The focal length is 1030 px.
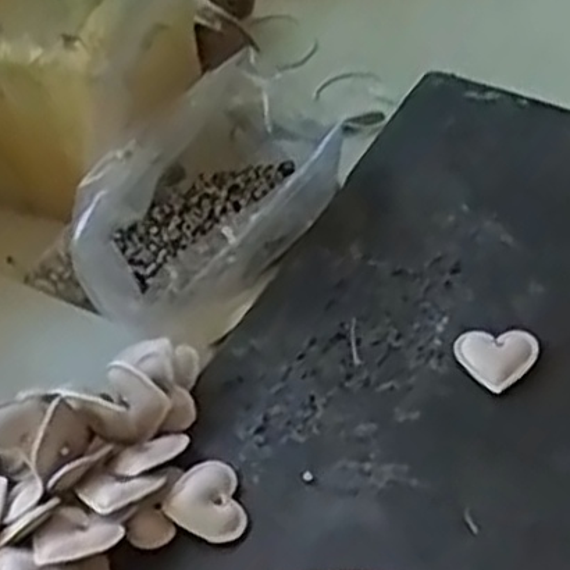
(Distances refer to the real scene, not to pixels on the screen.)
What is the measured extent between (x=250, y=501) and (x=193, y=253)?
0.472 ft

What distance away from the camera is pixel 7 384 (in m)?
0.45

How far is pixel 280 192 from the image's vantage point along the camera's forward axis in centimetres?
48.2

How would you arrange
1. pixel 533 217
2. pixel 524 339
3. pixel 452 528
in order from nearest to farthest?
pixel 452 528
pixel 524 339
pixel 533 217

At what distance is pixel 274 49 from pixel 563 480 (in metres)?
0.34

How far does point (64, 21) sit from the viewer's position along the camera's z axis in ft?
1.52

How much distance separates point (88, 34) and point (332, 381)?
0.19 meters

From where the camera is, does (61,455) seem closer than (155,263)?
Yes

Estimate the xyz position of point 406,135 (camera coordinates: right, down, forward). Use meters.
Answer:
(0.062, -0.077, 0.524)

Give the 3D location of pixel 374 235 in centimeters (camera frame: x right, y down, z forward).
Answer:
(4.2, -2.3, 48.5)

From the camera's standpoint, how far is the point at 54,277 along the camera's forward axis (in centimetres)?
49.5

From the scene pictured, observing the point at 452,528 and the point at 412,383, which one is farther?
the point at 412,383

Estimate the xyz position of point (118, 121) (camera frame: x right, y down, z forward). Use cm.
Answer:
(-7.8, -7.7, 48.8)

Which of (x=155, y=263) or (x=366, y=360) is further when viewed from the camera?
(x=155, y=263)

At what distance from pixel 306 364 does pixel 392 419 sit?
46 mm

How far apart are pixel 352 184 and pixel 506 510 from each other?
18.6cm

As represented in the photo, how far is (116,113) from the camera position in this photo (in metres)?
0.48

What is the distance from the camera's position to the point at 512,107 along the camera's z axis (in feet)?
1.73

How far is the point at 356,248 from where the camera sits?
18.90 inches

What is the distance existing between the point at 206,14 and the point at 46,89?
13.6cm

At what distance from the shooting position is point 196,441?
0.42 metres

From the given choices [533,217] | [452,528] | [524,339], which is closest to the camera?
[452,528]

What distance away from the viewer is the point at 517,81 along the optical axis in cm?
63.3
